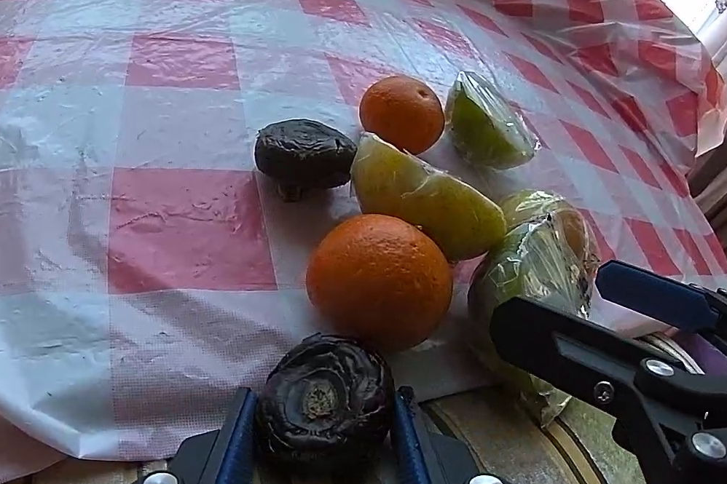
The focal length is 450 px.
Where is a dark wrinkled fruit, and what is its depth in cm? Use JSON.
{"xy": [325, 400], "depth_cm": 11.2}
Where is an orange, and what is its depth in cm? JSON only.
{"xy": [379, 279], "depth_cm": 11.9}
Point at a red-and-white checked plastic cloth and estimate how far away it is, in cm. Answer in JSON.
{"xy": [14, 239], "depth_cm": 12.3}
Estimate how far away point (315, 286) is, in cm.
12.9
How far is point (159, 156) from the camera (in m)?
0.162
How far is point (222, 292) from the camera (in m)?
0.142
